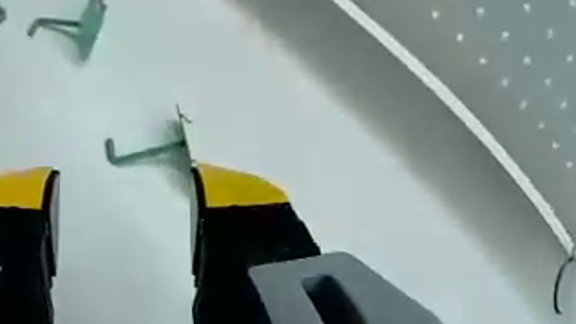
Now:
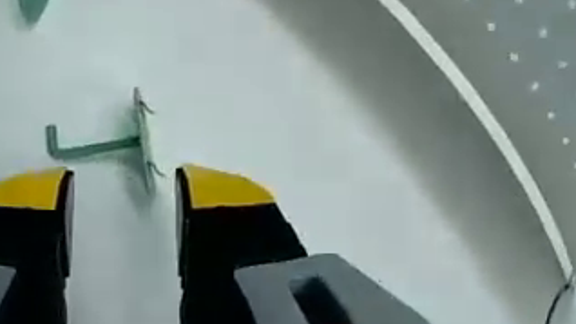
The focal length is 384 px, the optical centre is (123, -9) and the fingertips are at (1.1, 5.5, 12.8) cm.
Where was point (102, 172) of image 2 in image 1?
[153, 174]
